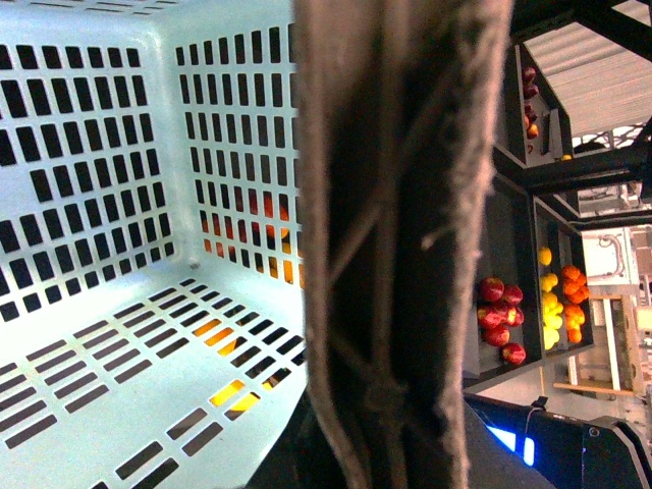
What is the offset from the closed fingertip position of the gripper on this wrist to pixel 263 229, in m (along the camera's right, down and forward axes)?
(-0.058, -0.034, 0.210)

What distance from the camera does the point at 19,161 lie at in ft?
0.817

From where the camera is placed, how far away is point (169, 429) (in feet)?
0.750

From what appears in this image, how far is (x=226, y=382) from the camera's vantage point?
0.850 feet

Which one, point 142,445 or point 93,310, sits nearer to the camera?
point 142,445

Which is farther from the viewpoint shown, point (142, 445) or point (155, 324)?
point (155, 324)

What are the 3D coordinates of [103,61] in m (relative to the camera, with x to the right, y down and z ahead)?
(-0.151, -0.128, 0.274)

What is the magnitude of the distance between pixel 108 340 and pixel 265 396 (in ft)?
0.408

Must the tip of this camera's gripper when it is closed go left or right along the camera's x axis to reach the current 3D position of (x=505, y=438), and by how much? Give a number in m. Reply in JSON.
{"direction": "right", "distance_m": 0.105}

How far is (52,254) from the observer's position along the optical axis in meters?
0.277

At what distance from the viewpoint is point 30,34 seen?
242mm

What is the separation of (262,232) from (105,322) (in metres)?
0.135

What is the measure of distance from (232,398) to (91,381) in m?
0.093

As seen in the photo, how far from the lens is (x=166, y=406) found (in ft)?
0.795

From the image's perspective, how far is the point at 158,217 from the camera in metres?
0.331

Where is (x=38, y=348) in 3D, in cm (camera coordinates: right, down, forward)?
(-19.8, 6.9, 27.8)

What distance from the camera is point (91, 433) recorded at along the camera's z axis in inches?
8.81

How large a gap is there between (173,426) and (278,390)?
0.063 m

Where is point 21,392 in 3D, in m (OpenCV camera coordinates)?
(-0.185, 0.087, 0.245)

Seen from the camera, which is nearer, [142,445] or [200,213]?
[142,445]

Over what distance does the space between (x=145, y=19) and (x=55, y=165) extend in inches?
4.62

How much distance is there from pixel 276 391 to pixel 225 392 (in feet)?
0.104

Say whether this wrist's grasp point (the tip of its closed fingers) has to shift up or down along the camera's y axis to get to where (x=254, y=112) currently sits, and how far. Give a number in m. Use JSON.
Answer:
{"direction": "up", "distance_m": 0.111}

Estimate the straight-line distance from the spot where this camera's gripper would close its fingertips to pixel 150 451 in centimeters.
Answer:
17.9

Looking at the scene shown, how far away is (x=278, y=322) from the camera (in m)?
0.306
